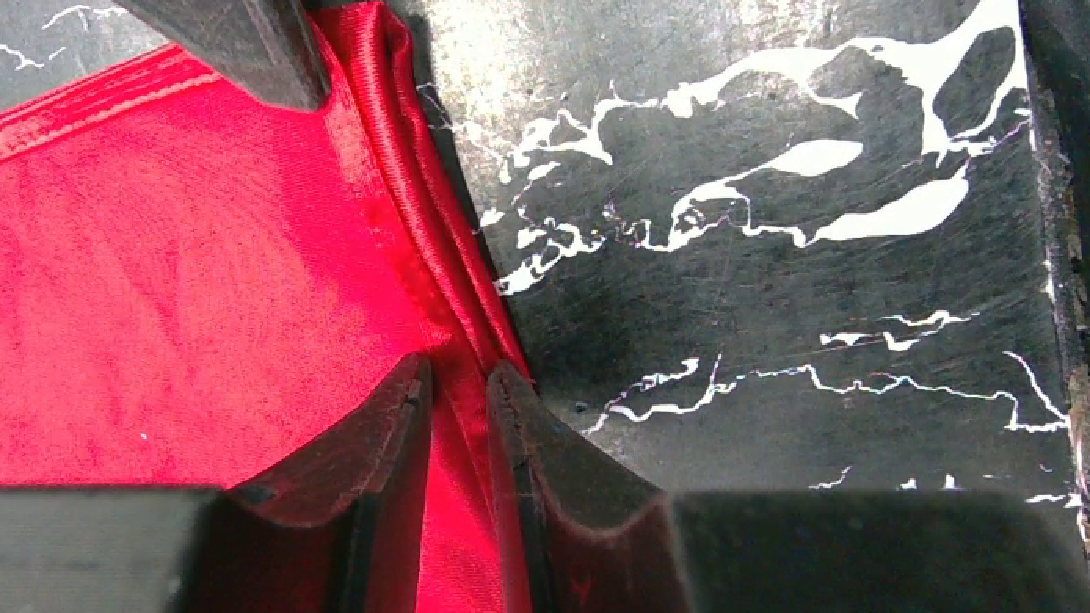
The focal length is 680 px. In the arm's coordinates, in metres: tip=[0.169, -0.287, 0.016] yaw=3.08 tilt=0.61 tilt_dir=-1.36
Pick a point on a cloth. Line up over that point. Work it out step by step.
Cloth: pixel (135, 276)
Spot straight below the gripper: (456, 370)
Gap right in the image ~ -0.078 m
Gap up in the image ~ 0.016 m
Image right, in the arm's axes = (cos(yaw), sin(yaw)) = (cos(3.08), sin(3.08)) = (-0.998, 0.062)
Image up, in the arm's axes = (-sin(yaw), cos(yaw)) = (-0.062, -0.998)
Move = gap right * image right + gap up * image up = -0.078 * (-0.998, 0.062) + 0.016 * (-0.062, -0.998) = (0.077, -0.021) m
Goal = tip + move = (0.169, -0.287) + (0.077, -0.021) = (0.246, -0.308) m
Distance to move = sqrt(0.077**2 + (-0.021)**2) = 0.080 m
Already lined up (within 0.02 m)? 0.080 >= 0.02, so no
